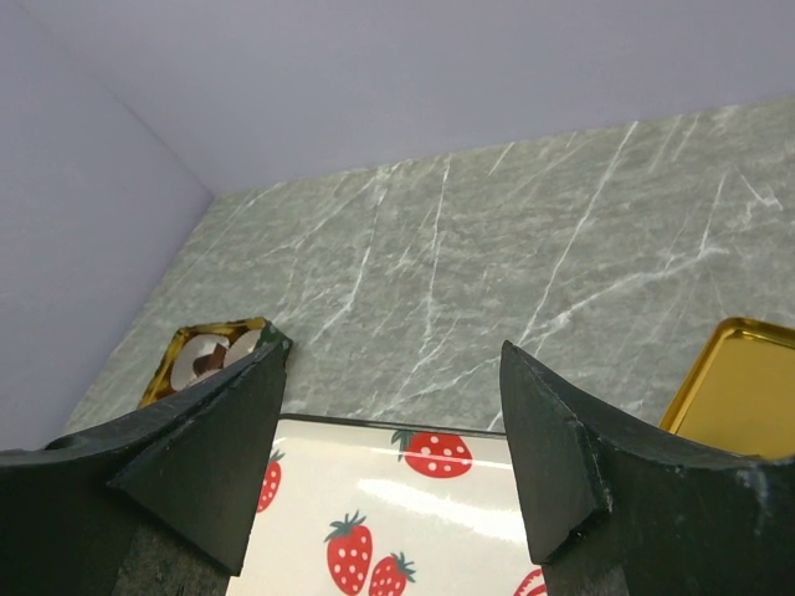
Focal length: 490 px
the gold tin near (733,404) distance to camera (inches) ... 14
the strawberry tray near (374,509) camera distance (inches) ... 17
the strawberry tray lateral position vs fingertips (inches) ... left by 1
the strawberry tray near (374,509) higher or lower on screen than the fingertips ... lower
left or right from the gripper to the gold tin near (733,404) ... right
